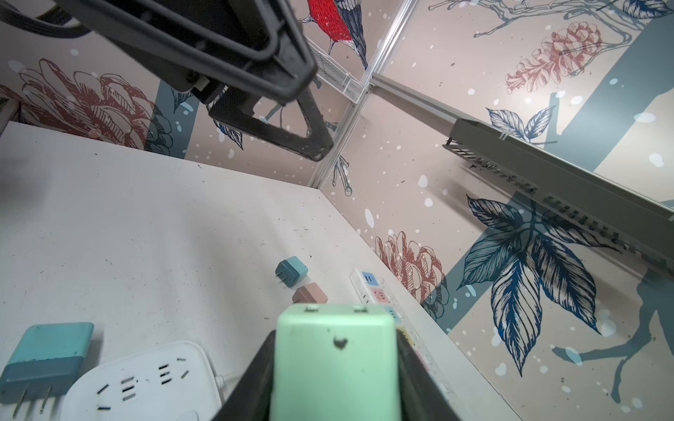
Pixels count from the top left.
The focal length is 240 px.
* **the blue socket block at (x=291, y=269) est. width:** 4.4 centimeters
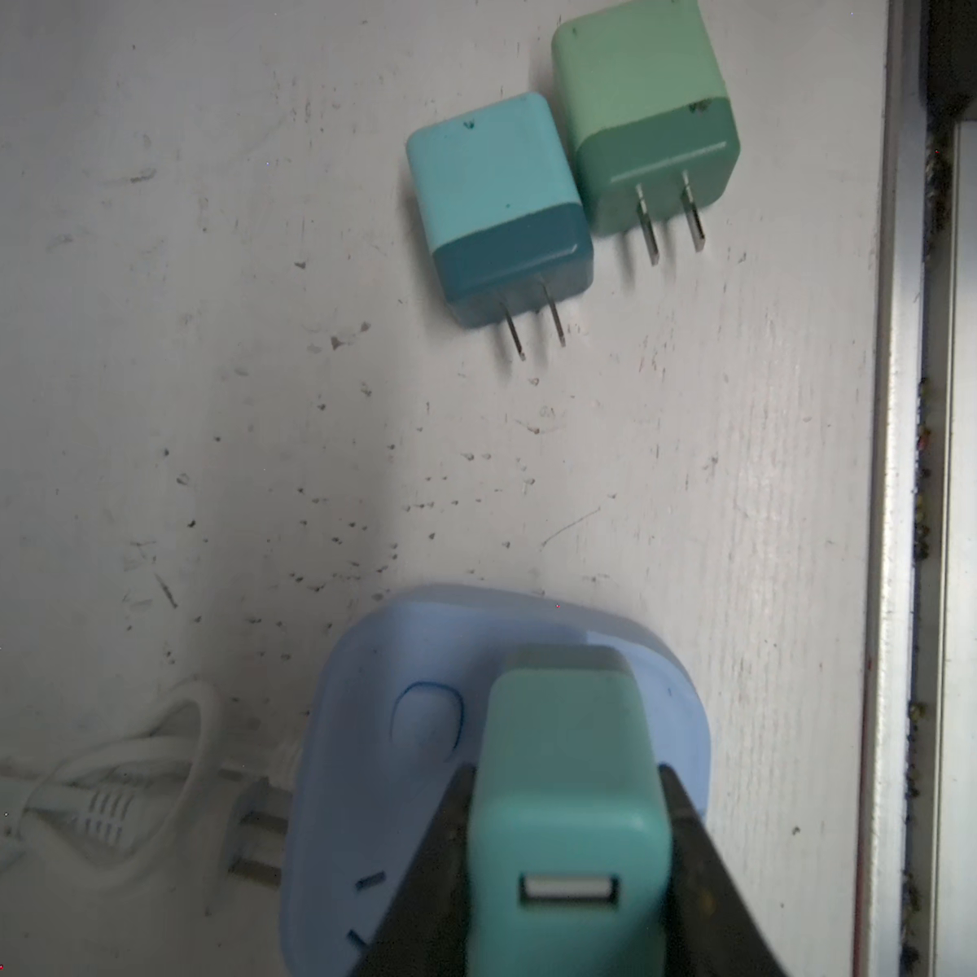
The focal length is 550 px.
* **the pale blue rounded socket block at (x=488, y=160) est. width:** 3.9 centimeters
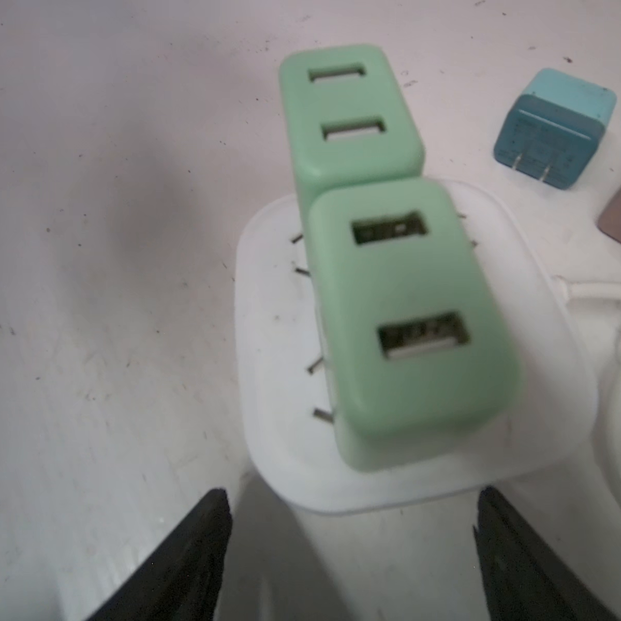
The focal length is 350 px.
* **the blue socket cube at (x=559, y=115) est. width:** 3.9 centimeters
